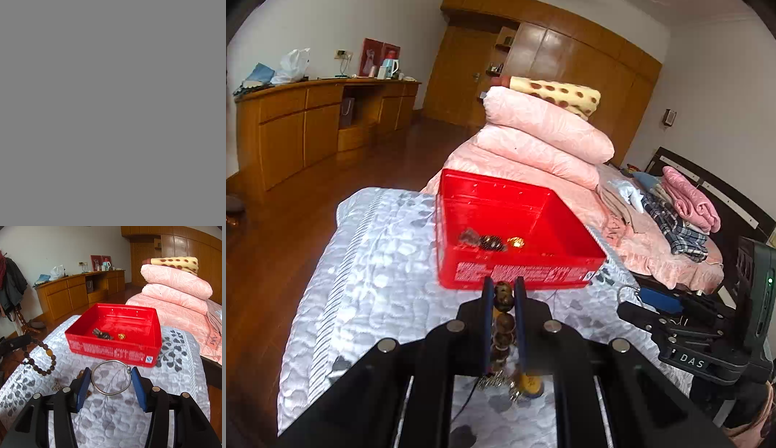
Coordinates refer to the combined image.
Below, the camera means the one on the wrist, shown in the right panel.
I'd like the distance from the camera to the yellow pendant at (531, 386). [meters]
0.180 meters.
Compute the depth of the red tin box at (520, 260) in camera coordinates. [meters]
I'd say 0.264 meters.
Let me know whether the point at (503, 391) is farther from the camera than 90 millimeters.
Yes.
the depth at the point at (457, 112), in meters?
Looks like 3.582 meters.
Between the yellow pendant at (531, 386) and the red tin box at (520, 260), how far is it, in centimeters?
About 14.6 centimeters.
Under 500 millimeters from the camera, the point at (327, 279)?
Yes.
